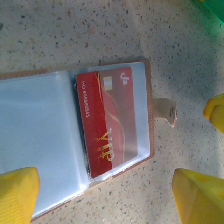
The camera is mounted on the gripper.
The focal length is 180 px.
How much do the fingers need to go left or right to get in line with the card @ (109, 123)?
right 0.4 cm
is the gripper right of the soft wallet @ (19, 117)
[a] Yes [b] No
a
In the tool frame, what's the up-or-down component of the offset to the soft wallet @ (19, 117) from the tool axis?
up 1.8 cm
In the approach direction, what's the distance between the fingertips and the card @ (109, 123)?
[a] 11.5 cm [b] 6.3 cm
b
How much further along its pointing direction must the tool tip go to reach the level of the soft wallet @ (19, 117)?
[a] 3.1 cm [b] 5.5 cm
a
